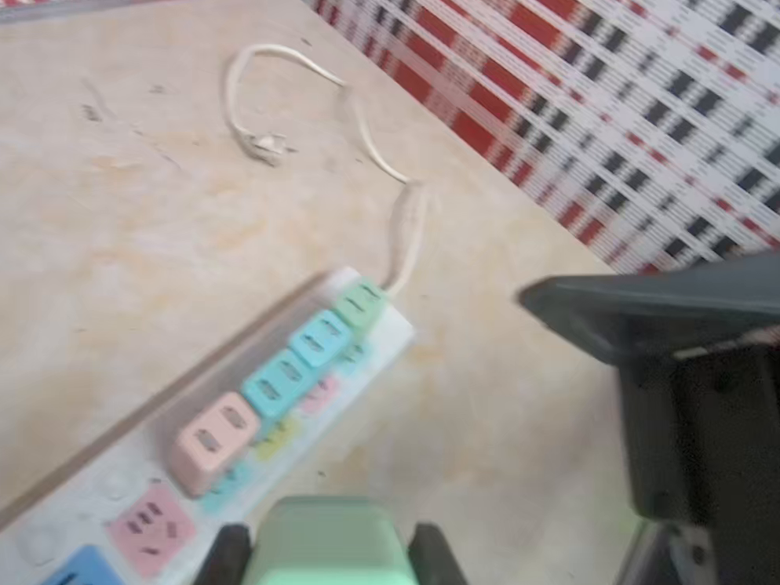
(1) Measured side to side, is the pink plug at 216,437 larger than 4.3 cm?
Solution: no
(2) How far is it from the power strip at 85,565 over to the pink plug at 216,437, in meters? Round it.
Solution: 0.08 m
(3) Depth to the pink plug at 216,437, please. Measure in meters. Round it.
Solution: 0.27 m
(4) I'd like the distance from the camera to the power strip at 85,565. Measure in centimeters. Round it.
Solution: 26 cm
